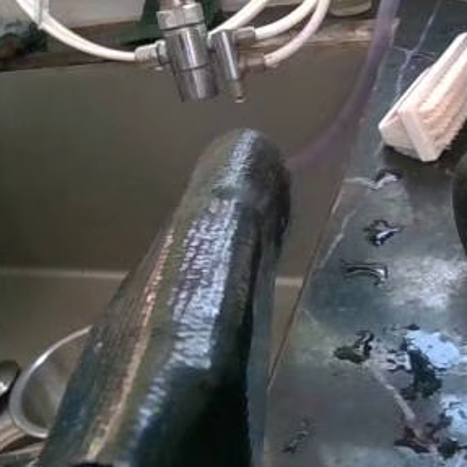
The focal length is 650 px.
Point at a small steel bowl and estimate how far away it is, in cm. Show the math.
Position in the image: (38, 391)
Edge pixels: (22, 430), (60, 340)
Span in pixels = sqrt((60 - 22)^2 + (430 - 340)^2) = 98 px
Real span ≈ 7.6 cm
Distance = focal length * real span / span in pixels = 650 * 7.6 / 98 = 50.4 cm
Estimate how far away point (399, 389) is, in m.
0.171
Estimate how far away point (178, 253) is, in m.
0.065
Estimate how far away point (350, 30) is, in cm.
44.6
